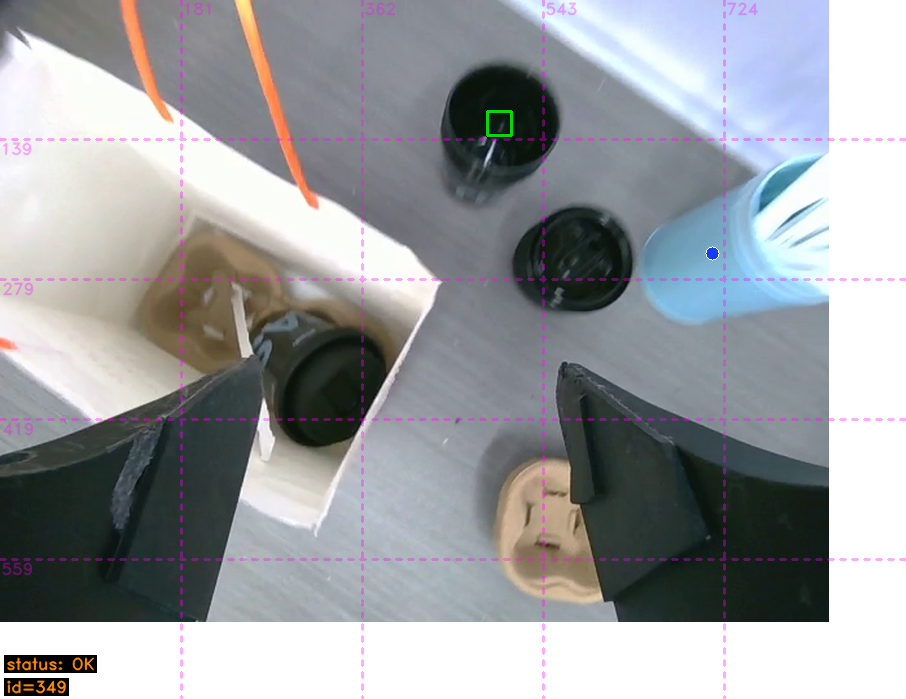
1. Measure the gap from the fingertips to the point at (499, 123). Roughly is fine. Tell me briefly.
35 cm away.
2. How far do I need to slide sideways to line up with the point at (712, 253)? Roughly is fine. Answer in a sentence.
My estimate is 23 cm to the right.
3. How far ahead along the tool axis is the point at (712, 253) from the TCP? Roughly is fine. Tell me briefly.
21 cm.
